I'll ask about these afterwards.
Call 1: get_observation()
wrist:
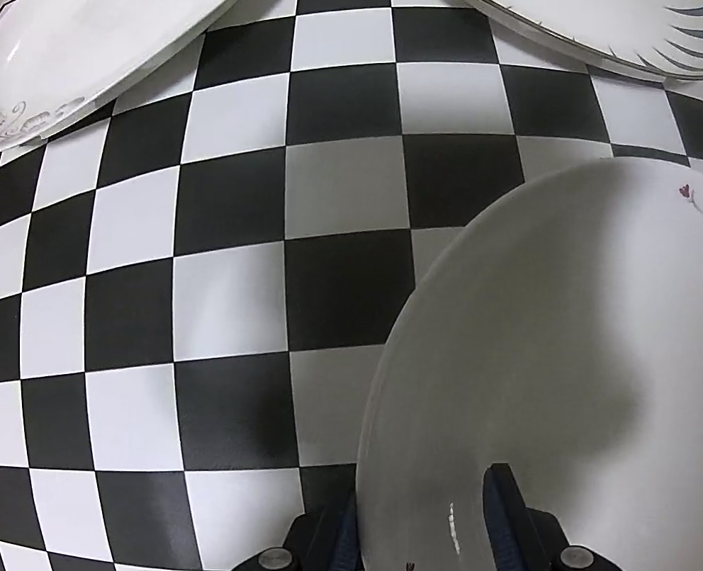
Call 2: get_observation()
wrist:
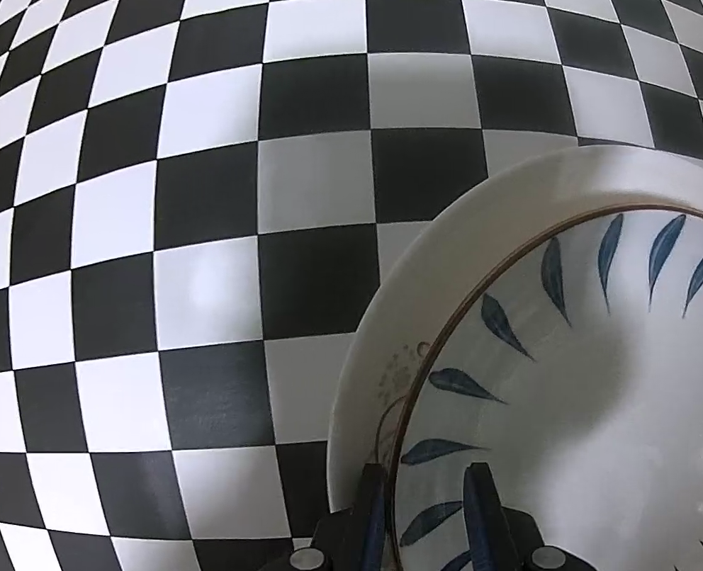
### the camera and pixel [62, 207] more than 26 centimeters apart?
No

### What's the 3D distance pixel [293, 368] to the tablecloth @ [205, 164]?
About 8.7 centimeters

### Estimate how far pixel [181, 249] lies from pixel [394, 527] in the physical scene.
About 12.3 centimeters

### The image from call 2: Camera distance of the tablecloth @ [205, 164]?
About 16.1 centimeters

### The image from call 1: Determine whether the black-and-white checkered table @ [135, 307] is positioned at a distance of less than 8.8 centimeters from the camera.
No

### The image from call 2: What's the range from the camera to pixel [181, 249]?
About 15.8 centimeters

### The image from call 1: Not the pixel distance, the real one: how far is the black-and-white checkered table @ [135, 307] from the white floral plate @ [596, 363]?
About 16.4 centimeters

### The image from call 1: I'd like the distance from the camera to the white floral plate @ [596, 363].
About 12.5 centimeters

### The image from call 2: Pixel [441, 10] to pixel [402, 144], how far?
About 7.5 centimeters

